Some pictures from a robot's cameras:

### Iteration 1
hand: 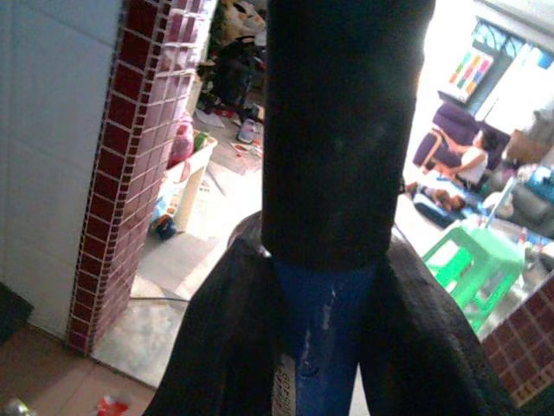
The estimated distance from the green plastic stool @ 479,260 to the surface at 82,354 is 1319 millimetres.

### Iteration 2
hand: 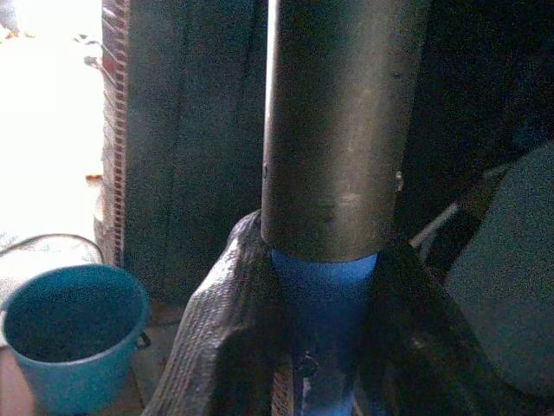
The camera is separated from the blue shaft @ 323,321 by 66 millimetres.

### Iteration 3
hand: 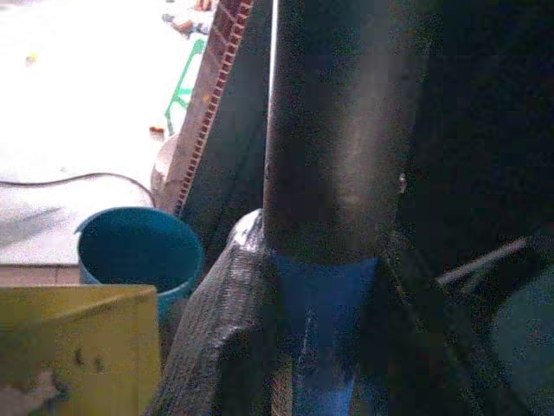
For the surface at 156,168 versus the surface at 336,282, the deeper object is the surface at 156,168.
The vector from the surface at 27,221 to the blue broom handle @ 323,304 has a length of 1122 millimetres.
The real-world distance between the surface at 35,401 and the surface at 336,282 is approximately 523 millimetres.

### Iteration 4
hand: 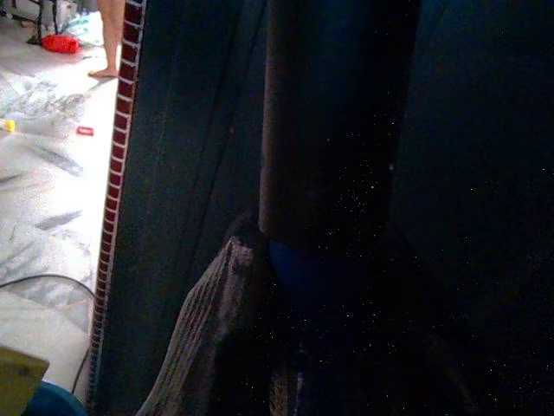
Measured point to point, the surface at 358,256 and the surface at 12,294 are 1051 millimetres apart.
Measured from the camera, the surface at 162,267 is 473 millimetres away.
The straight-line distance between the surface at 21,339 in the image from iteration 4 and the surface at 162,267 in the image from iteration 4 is 567 millimetres.
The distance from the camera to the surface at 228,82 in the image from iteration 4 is 339 millimetres.
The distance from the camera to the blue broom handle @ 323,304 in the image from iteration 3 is 67 millimetres.
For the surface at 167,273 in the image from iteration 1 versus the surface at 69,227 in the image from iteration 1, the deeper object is the surface at 167,273 in the image from iteration 1.
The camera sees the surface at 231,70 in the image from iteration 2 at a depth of 675 millimetres.
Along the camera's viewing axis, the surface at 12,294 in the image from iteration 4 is 850 millimetres out.
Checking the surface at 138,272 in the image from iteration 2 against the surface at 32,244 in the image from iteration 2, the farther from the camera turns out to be the surface at 32,244 in the image from iteration 2.
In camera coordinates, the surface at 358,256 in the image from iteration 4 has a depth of 62 millimetres.
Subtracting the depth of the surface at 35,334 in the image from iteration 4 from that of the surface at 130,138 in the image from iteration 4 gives -405 millimetres.
